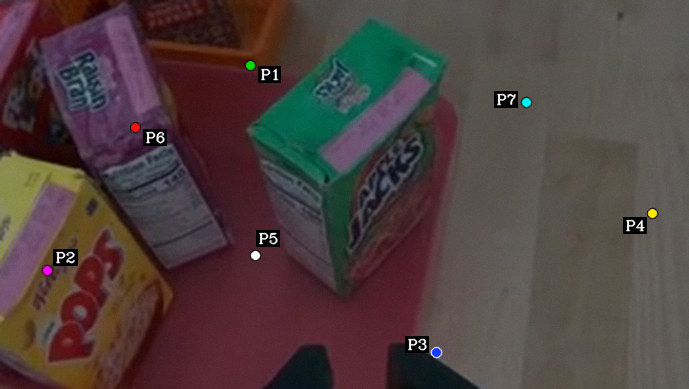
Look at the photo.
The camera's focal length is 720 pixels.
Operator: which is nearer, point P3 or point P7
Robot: Point P3.
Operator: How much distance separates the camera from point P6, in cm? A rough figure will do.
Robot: 28 centimetres.
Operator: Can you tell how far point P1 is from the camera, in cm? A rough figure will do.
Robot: 39 centimetres.
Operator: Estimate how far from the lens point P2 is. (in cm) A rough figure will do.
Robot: 26 centimetres.
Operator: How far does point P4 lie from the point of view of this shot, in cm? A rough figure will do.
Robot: 39 centimetres.
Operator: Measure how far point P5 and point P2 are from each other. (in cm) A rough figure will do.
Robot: 14 centimetres.
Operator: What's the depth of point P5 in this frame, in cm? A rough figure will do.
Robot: 39 centimetres.
